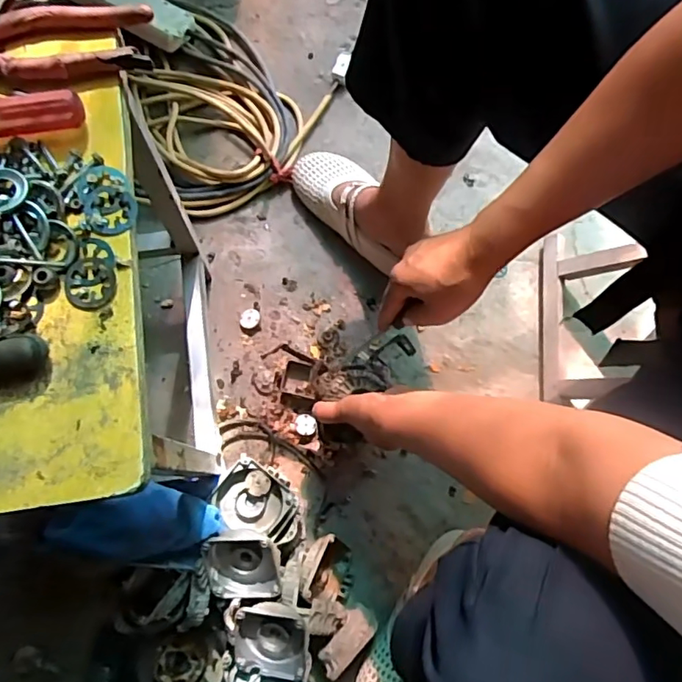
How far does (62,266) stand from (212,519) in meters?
0.36

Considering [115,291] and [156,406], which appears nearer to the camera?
[115,291]

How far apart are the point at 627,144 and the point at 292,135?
622mm

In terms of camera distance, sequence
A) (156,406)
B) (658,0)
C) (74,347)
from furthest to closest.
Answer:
(156,406) > (658,0) > (74,347)

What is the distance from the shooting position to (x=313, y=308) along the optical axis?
79.2 centimetres

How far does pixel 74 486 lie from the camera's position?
1.014ft

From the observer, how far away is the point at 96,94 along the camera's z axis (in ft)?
1.21

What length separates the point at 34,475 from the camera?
1.017 ft

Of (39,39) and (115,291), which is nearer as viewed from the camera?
(115,291)

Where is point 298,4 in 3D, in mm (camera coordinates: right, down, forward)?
(-72, -567, 913)

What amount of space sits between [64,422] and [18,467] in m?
0.03

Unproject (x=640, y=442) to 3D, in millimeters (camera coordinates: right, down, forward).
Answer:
(164, 56, 296)

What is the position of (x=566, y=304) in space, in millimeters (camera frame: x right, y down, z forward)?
(328, -53, 789)

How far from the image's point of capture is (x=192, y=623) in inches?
24.25

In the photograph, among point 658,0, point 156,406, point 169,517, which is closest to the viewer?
point 658,0

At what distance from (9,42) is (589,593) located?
50.2 cm

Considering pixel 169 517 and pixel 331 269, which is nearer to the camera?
pixel 169 517

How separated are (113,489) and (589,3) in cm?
43.3

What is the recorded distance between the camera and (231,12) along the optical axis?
896 mm

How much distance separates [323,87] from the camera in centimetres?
88.5

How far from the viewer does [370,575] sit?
707 mm

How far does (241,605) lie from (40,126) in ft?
1.68

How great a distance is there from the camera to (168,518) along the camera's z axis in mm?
580
